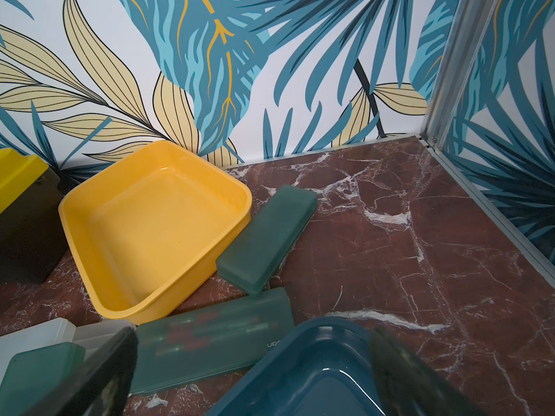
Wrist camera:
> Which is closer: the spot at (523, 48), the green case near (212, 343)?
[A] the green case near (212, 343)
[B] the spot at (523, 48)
A
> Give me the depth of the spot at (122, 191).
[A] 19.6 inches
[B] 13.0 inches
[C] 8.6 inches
A
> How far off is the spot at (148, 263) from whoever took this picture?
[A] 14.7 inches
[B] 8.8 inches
A
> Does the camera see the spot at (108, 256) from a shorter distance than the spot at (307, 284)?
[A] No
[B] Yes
A
